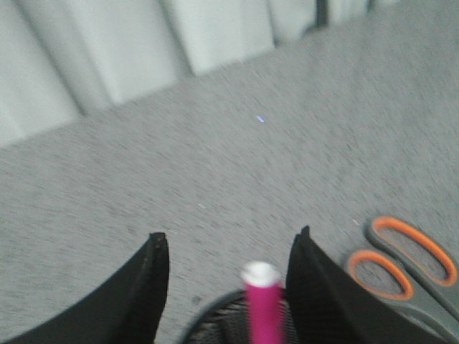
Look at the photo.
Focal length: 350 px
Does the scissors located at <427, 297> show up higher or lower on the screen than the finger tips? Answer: lower
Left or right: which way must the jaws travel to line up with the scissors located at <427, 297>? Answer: right
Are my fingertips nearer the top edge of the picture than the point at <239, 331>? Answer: yes
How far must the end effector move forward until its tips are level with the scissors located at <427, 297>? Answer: 9.3 centimeters
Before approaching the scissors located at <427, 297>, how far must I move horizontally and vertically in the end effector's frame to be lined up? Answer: right: 13.5 centimeters / down: 10.1 centimeters
